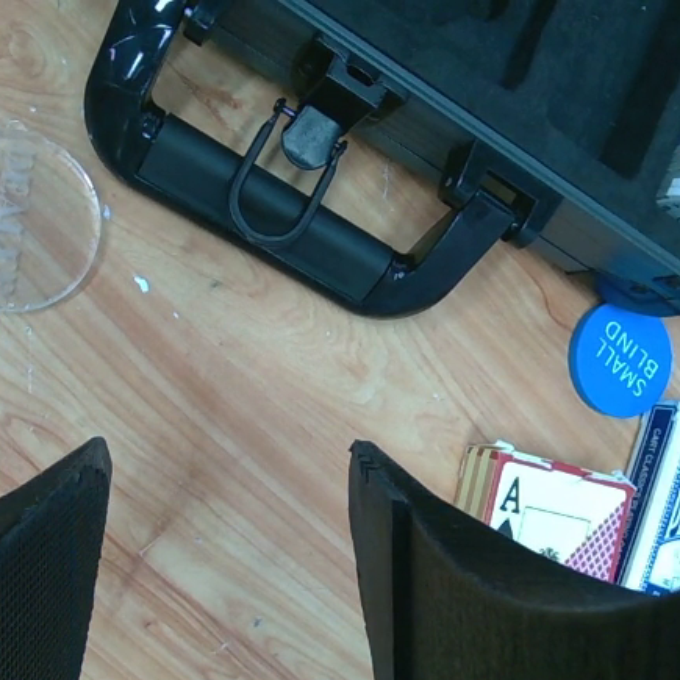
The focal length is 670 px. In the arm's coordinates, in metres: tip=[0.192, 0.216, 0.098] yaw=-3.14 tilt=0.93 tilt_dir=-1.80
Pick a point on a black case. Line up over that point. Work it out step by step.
Black case: pixel (524, 97)
Spot straight below the gripper: (167, 434)
Error right in the image ≈ 0.103 m
Error up in the image ≈ 0.108 m
Image right, in the arm's axes = (cos(yaw), sin(yaw)) = (cos(-3.14), sin(-3.14)) = (-1.000, -0.002)
Image up, in the arm's axes = (-sin(yaw), cos(yaw)) = (0.002, -1.000)
Move = error right × image right + error up × image up = 0.103 × (-1.000, -0.002) + 0.108 × (0.002, -1.000) = (-0.103, -0.108) m
Target = tip + move = (0.192, 0.216) + (-0.103, -0.108) = (0.089, 0.108) m
Length of the move = √((-0.103)² + (-0.108)²) = 0.149 m
Lined up already (within 0.02 m)? 0.149 ≥ 0.02, so no
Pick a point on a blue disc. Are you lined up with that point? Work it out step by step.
Blue disc: pixel (621, 350)
Spot straight below the gripper: (167, 434)
Error right in the image ≈ 0.189 m
Error up in the image ≈ 0.032 m
Image right, in the arm's axes = (cos(yaw), sin(yaw)) = (cos(-3.14), sin(-3.14)) = (-1.000, -0.002)
Image up, in the arm's axes = (-sin(yaw), cos(yaw)) = (0.002, -1.000)
Move = error right × image right + error up × image up = 0.189 × (-1.000, -0.002) + 0.032 × (0.002, -1.000) = (-0.189, -0.032) m
Target = tip + move = (0.192, 0.216) + (-0.189, -0.032) = (0.003, 0.184) m
Length of the move = √((-0.189)² + (-0.032)²) = 0.192 m
Lined up (within 0.02 m)? 0.192 ≥ 0.02, so no
